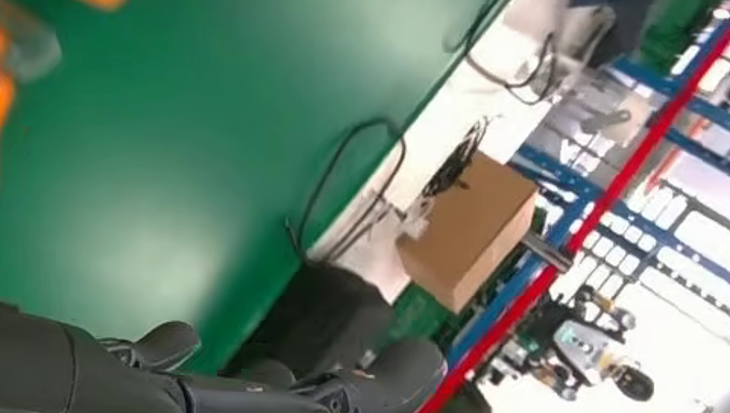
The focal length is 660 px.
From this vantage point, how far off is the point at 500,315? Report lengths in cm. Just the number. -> 262.4
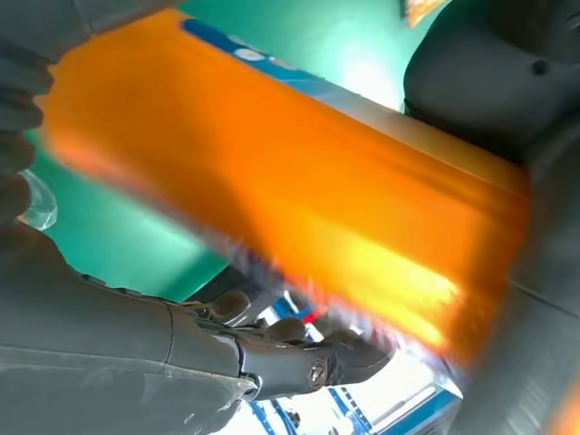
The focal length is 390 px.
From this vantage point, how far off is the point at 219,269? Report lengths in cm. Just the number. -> 82.6
